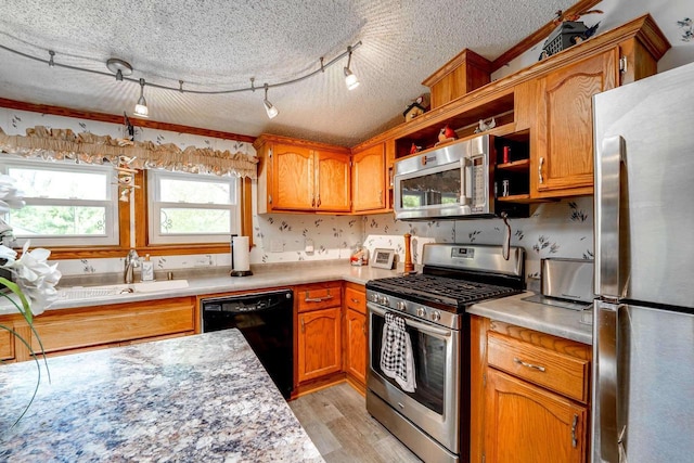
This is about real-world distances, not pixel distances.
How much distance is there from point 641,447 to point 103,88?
3140 mm

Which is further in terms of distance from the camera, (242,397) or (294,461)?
(242,397)

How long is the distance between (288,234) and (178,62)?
172 cm

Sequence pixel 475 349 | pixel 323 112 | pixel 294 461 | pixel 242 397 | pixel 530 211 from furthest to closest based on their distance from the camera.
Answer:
pixel 323 112, pixel 530 211, pixel 475 349, pixel 242 397, pixel 294 461

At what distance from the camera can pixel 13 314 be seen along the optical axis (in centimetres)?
159

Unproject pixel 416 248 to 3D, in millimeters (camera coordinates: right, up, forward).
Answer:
(632, -157, 2684)

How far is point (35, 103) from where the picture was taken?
7.04ft

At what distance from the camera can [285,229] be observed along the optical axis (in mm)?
3039

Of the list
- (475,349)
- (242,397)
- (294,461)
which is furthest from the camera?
(475,349)

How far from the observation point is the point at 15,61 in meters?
1.67

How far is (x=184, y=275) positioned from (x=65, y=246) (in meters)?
0.83

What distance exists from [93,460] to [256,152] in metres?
2.70

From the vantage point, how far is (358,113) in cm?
250

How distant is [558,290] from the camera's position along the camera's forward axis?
1540 millimetres

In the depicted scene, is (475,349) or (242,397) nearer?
(242,397)

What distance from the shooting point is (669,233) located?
0.80 m

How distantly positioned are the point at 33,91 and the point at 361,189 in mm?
2479

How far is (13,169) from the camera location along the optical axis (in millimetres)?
2139

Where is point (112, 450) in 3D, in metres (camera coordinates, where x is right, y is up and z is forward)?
(-0.41, -0.38, 0.52)

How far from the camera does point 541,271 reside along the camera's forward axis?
163 cm

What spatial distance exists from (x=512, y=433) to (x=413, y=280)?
0.98m

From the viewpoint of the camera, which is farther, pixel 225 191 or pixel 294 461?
pixel 225 191

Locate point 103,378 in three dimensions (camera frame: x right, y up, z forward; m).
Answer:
(-0.64, -0.39, 0.78)
